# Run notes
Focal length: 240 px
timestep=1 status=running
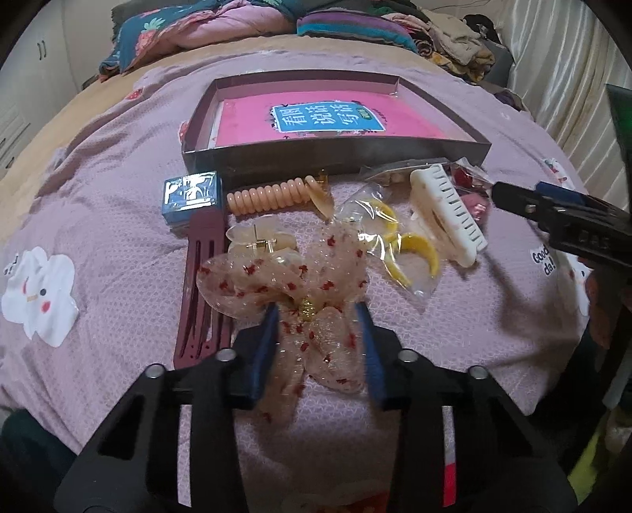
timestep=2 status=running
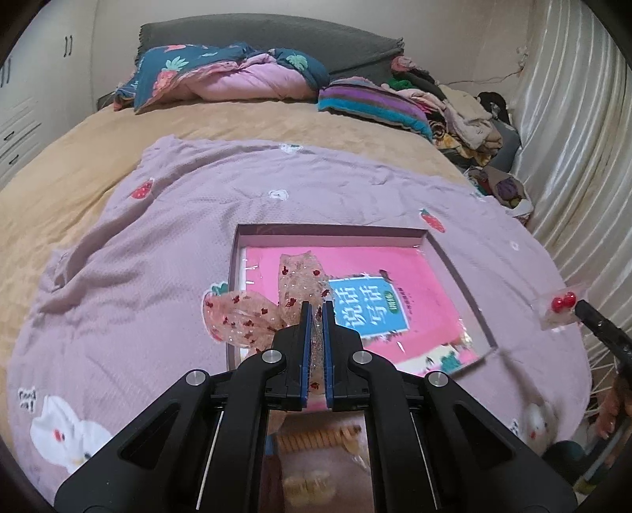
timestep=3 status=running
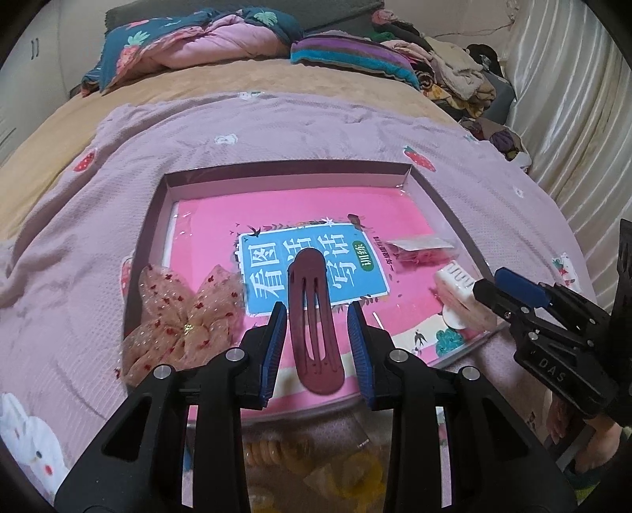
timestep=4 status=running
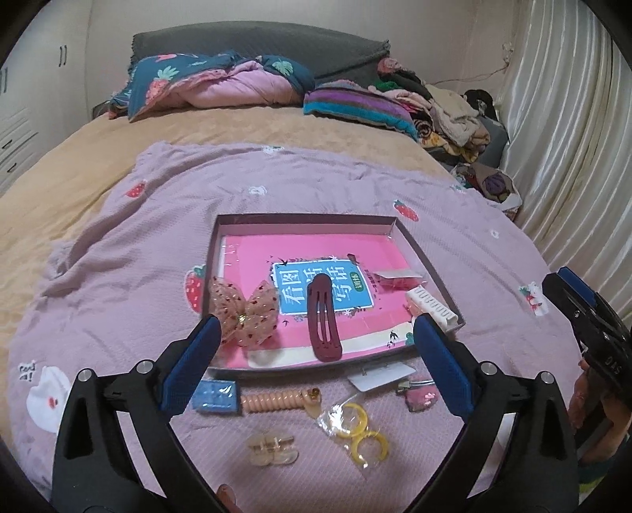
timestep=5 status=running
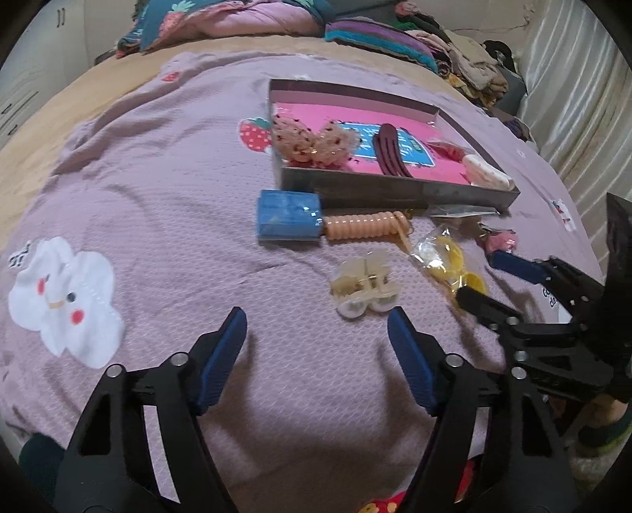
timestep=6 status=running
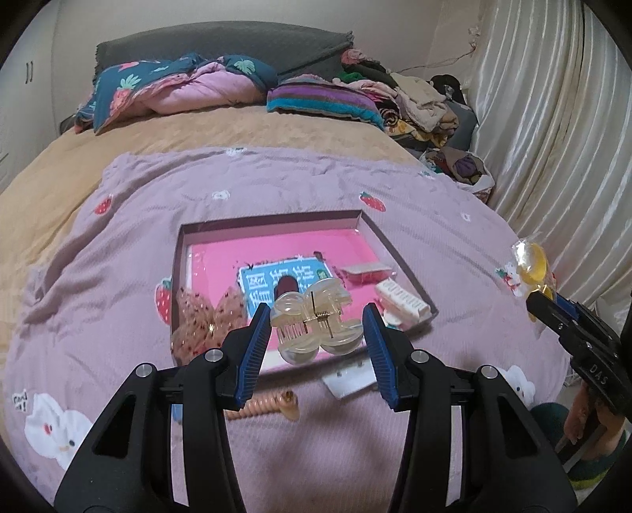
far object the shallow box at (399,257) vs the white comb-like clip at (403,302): shallow box
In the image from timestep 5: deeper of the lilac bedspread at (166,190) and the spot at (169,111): spot at (169,111)
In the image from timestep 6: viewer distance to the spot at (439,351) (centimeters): 27.4
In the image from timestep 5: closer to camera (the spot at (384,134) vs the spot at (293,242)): spot at (293,242)
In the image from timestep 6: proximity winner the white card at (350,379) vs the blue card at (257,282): white card
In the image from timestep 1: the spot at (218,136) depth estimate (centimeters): 22.8
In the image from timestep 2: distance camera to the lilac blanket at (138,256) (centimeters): 25.2
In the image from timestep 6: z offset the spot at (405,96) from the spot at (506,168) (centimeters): 22.5
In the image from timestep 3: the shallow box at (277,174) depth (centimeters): 25.6
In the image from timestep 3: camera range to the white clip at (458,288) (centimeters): 17.9
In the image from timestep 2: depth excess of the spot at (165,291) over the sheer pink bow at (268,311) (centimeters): 8.8
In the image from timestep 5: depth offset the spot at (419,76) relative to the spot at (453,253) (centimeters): 51.1
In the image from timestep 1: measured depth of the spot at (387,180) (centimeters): 18.0
